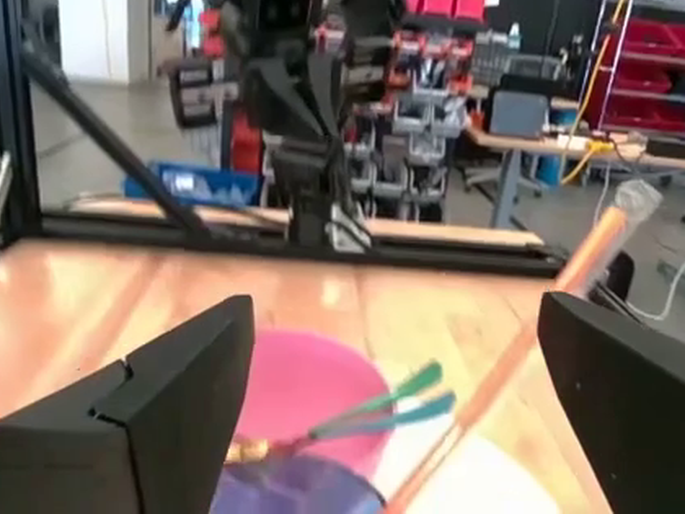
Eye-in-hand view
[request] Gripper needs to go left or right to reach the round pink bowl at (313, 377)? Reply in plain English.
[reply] The lateral correction needed for the round pink bowl at (313, 377) is to the left.
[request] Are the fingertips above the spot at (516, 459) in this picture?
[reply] Yes.
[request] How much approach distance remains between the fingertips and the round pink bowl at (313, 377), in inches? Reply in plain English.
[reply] Looking down the gripper's axis, the fingertips are behind the round pink bowl at (313, 377) by 9.0 inches.
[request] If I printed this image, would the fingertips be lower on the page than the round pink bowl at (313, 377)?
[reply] No.
